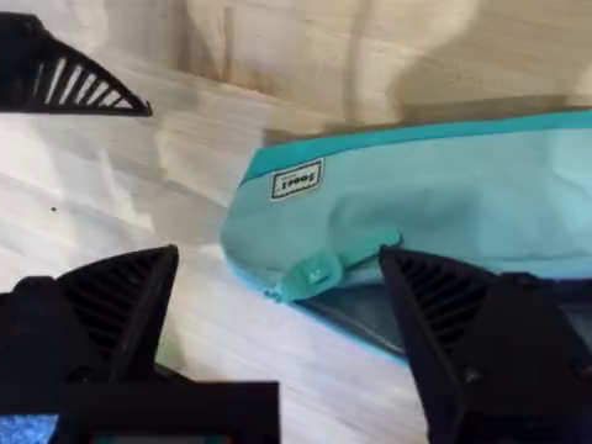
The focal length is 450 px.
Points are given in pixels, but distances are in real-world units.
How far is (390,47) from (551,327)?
17.5 cm

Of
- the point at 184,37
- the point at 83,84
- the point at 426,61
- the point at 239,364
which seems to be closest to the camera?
the point at 83,84

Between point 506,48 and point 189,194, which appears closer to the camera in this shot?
point 506,48

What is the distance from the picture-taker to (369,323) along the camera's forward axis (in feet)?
0.755

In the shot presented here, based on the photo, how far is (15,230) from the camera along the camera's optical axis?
1.427ft

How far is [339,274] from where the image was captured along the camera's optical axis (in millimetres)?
206

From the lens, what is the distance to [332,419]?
15.34 inches

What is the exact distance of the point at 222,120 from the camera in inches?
11.90

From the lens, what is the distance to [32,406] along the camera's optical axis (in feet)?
0.314

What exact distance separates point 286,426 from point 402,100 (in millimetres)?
307

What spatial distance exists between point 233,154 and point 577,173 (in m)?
0.201

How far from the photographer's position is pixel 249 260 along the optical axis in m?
0.240

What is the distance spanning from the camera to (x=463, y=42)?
235 millimetres

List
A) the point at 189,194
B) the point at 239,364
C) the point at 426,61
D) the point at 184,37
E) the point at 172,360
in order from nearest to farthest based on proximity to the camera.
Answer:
the point at 426,61 → the point at 184,37 → the point at 189,194 → the point at 239,364 → the point at 172,360

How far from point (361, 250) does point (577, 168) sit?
0.093 metres

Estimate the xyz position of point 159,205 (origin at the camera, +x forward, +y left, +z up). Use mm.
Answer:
(354, 109, 13)

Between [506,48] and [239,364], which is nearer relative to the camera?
[506,48]

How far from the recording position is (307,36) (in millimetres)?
260

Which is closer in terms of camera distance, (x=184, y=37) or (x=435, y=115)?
(x=435, y=115)

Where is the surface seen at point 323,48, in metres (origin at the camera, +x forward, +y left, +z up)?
(0.260, -0.016, 0.100)

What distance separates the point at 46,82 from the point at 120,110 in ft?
0.115

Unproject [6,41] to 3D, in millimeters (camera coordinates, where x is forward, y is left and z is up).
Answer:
(184, 123, 77)

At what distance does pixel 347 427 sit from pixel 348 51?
0.301 m
